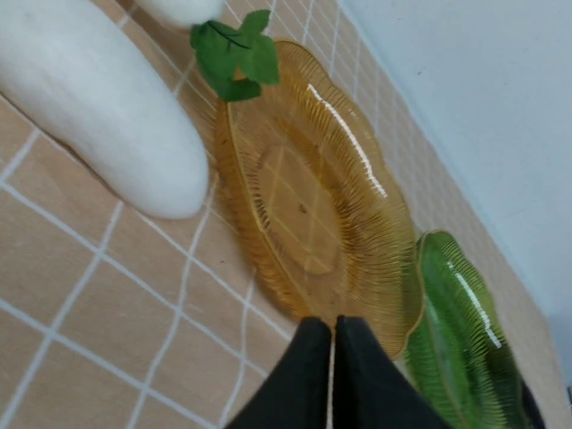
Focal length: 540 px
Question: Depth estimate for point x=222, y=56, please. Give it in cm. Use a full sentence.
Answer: In this image, the depth of point x=222, y=56 is roughly 30.5 cm.

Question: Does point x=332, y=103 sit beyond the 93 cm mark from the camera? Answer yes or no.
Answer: no

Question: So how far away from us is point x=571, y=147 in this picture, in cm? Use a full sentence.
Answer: Measured from the camera, point x=571, y=147 is 77.8 cm away.

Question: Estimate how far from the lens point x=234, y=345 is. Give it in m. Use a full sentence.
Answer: Point x=234, y=345 has a depth from the camera of 0.293 m.

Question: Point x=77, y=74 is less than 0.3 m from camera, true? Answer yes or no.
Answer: yes

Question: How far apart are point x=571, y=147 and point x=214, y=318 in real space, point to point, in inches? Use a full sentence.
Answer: Going straight from point x=571, y=147 to point x=214, y=318 covers 27.2 in.

